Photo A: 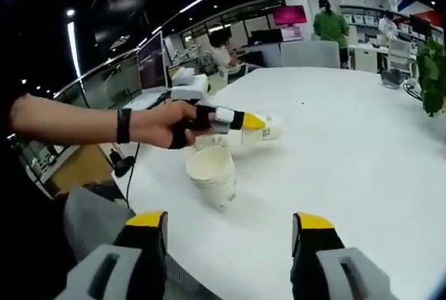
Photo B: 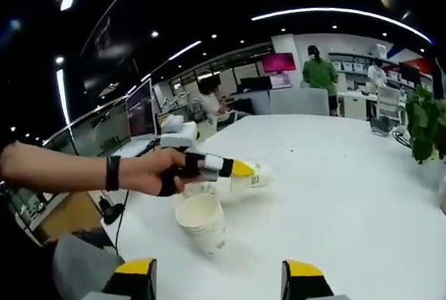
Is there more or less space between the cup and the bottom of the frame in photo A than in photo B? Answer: more
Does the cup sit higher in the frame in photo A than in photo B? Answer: yes
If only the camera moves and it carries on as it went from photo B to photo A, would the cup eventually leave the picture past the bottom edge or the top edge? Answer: the top edge
